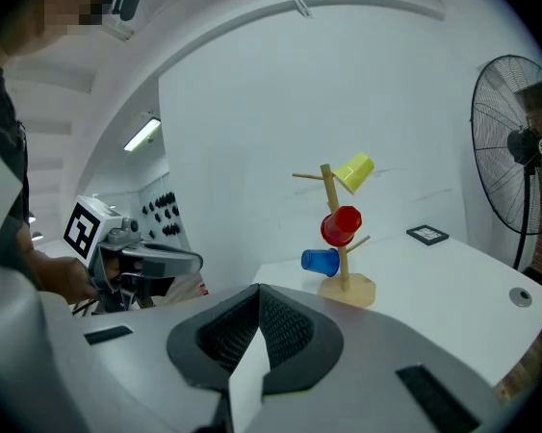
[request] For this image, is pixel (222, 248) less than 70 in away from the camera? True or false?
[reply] True.
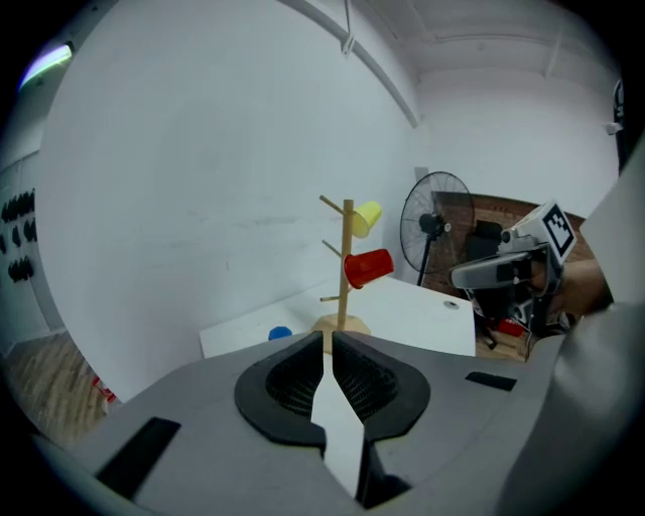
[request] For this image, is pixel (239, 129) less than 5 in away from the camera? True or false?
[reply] False.
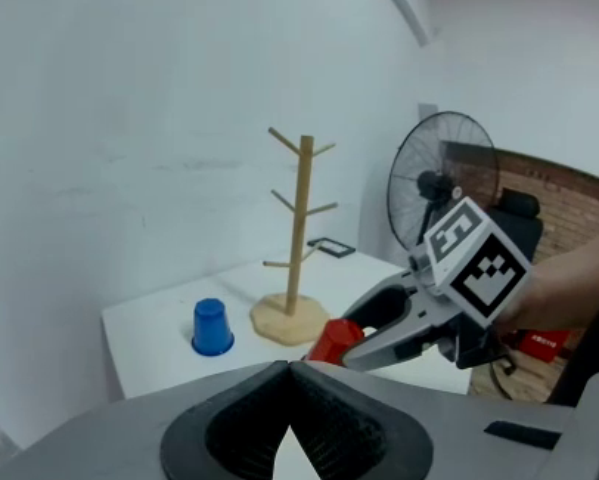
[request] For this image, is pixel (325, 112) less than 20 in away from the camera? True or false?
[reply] False.
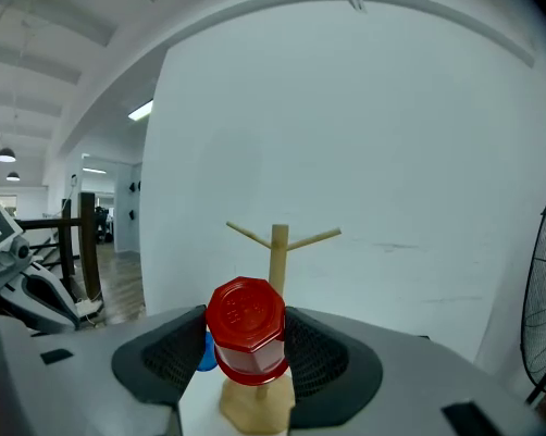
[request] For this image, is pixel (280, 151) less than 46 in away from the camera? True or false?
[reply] True.
